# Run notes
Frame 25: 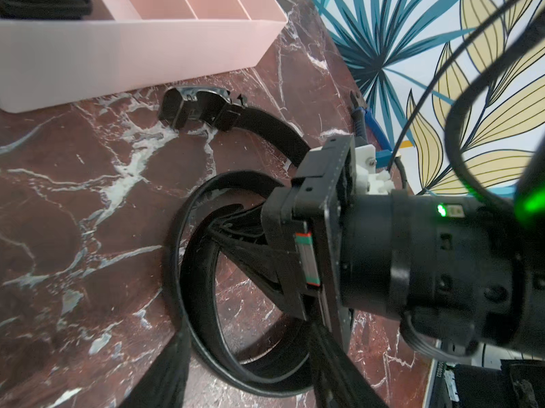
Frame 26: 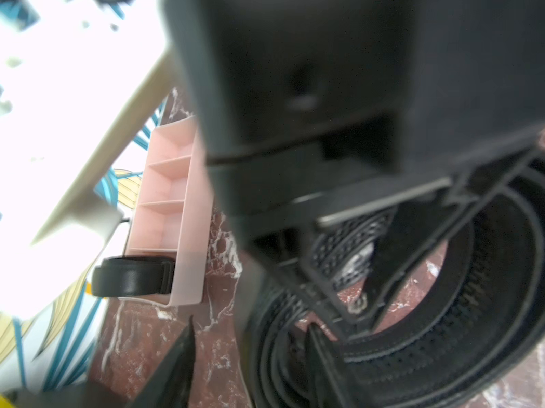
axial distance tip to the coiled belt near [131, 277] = 15.7 cm
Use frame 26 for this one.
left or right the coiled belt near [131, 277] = Left
